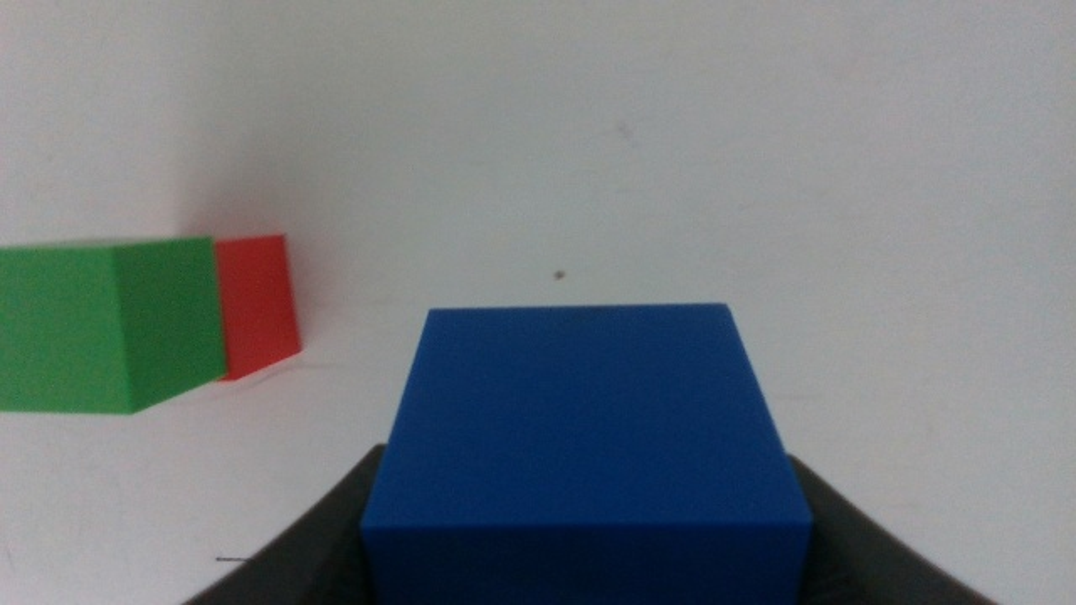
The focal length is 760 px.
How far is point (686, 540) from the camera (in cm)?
9.2
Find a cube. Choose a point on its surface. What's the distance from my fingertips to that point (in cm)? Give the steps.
Where the fingertips would meet: pixel (573, 511), depth ≈ 11.9 cm
Cube: pixel (587, 441), depth ≈ 10.2 cm
Forward = object depth - fingertip depth = 10.2 - 11.9 = -1.7 cm
Right of the fingertips ≈ 0.1 cm
Down from the fingertips ≈ -1.4 cm
Straight-line distance = sqrt(forward^2 + right^2 + down^2) = sqrt((-1.7)^2 + 0.1^2 + (-1.4)^2) = 2.2 cm
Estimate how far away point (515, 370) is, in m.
0.117
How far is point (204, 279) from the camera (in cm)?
25.6
